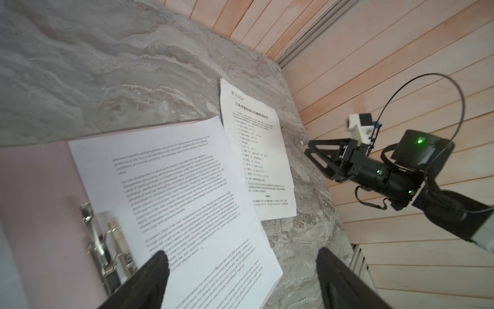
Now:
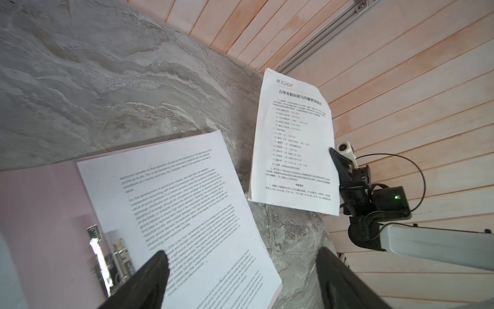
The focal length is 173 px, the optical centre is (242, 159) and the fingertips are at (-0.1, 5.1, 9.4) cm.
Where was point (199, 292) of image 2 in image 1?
[193, 278]
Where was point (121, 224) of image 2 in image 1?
[113, 205]
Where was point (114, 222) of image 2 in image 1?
[106, 203]
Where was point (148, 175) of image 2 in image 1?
[142, 159]
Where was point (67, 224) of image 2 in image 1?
[59, 203]
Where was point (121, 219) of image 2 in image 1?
[113, 200]
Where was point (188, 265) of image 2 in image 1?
[182, 250]
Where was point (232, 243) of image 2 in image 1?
[230, 231]
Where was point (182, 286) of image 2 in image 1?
[175, 271]
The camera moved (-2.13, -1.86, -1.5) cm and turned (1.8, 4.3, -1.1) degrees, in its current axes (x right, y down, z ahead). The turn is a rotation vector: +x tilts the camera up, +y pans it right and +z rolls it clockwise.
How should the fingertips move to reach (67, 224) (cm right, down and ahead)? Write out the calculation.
In image 1: (59, 203)
Lens distortion: small
Corrected for the turn = (59, 203) rotated by (-1.8, -4.3, 1.1) degrees = (26, 209)
Parallax in x = 26 − 67 = -41 px
Pixels from centre = 26 − 242 = -216 px
Depth = (focal length × move right − pixels from centre × move ahead) / parallax = (173 × (-2.13) − (-216) × (-1.5)) / (-41) = (-368.49 − 324) / (-41) = -692.49 / (-41) = 16.9 cm
Right of the camera ≈ -17.2 cm
Down from the camera ≈ 6.0 cm
From the fingertips = (right, down, depth) − fingertips = (-17.2, 6.0, 16.9) − (-0.1, 5.1, 9.4) = (-17.1, 0.9, 7.5) cm
Between the fingers? no
